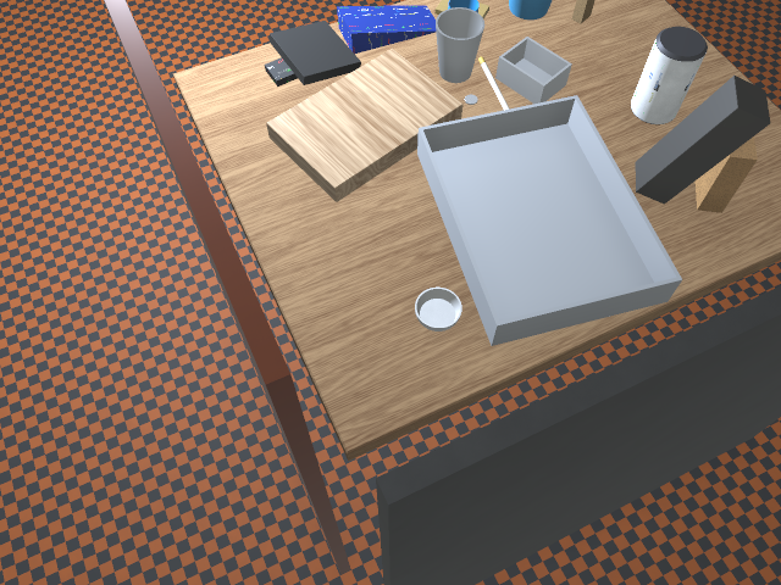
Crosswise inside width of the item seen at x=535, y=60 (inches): 2.2
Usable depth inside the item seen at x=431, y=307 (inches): 0.7
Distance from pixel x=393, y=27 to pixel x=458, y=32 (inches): 4.3
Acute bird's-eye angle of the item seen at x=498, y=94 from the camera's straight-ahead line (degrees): 16
